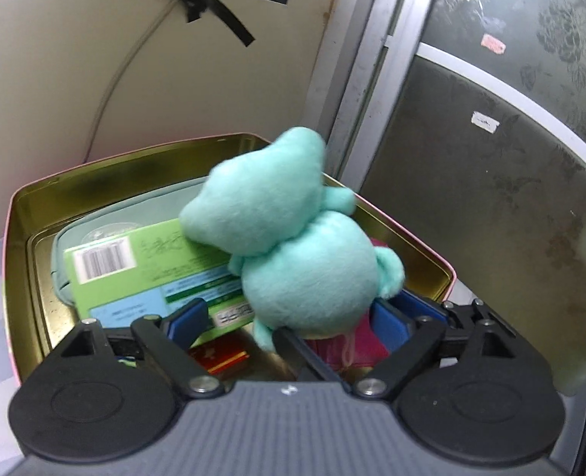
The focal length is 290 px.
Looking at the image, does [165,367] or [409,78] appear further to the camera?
[409,78]

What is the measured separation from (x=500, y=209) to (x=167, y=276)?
41.4 centimetres

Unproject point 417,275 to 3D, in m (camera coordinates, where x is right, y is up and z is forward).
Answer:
(0.117, -0.036, 0.249)

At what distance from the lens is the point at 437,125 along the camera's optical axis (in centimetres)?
35.3

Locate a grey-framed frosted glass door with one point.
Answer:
[484,181]

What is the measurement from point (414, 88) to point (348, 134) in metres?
0.156

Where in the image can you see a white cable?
[115, 82]

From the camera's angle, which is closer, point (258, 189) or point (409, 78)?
point (258, 189)

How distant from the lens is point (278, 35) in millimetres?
338

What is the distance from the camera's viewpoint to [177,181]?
1.034 feet

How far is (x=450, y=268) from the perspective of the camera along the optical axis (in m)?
0.216

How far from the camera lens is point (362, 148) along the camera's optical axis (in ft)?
1.449

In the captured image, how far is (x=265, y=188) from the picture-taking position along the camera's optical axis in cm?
13.5

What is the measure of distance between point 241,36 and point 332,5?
19.1cm

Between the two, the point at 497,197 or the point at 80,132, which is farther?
the point at 497,197

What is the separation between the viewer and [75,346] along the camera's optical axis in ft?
0.227

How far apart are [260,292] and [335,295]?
3.3cm

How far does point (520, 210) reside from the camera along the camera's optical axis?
1.001 feet

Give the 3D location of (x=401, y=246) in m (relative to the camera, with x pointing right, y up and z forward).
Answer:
(0.102, -0.008, 0.255)
